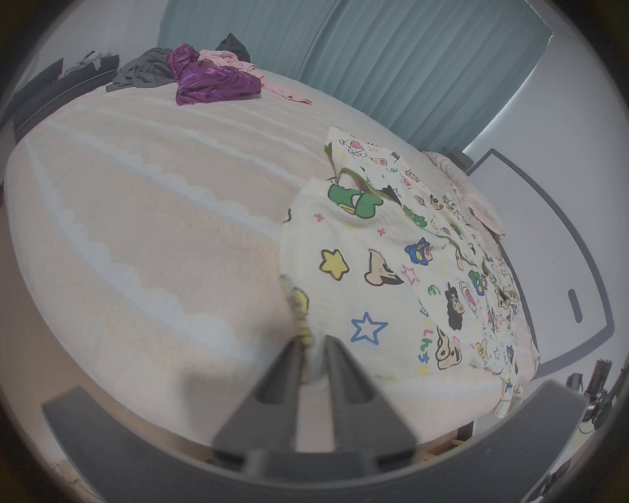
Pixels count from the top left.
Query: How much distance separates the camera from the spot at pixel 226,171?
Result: approximately 0.134 m
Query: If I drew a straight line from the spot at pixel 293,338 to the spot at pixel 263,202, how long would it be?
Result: approximately 0.102 m
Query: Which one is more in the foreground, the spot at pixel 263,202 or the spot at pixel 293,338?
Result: the spot at pixel 293,338
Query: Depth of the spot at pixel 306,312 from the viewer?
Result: approximately 0.089 m
